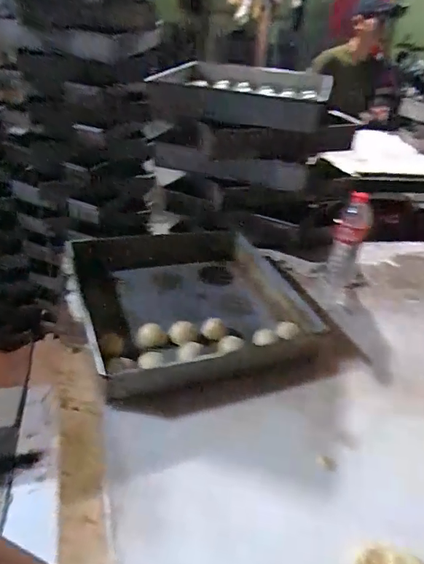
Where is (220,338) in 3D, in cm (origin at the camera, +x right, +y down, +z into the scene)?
(1.6, 10.6, 83.6)

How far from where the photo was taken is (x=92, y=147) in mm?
1455

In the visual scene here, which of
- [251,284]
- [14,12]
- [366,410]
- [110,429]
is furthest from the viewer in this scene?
[14,12]

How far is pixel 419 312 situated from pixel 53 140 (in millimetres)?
1280

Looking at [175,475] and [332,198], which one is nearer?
[175,475]

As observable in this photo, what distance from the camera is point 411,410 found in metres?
0.751

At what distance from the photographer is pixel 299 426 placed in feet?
2.345

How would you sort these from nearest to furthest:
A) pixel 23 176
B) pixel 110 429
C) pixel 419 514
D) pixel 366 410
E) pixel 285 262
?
1. pixel 419 514
2. pixel 110 429
3. pixel 366 410
4. pixel 285 262
5. pixel 23 176

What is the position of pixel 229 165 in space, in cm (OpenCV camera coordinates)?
(4.2, -28.4, 107.5)

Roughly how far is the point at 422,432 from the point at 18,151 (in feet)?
5.150

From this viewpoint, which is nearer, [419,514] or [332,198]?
[419,514]

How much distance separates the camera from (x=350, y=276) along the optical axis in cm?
110.1

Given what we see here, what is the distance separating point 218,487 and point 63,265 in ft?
2.045

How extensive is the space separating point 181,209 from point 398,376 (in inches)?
30.35

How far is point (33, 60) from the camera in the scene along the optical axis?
1.358 meters

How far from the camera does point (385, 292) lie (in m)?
1.085

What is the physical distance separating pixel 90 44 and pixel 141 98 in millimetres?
192

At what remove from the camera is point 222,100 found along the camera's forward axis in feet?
3.193

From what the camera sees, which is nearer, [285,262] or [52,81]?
[285,262]

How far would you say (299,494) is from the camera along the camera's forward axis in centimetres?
61.1

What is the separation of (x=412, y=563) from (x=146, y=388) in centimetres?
42.0

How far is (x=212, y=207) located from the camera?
1221 millimetres

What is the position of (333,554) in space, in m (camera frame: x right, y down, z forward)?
(0.149, 0.336, 0.545)
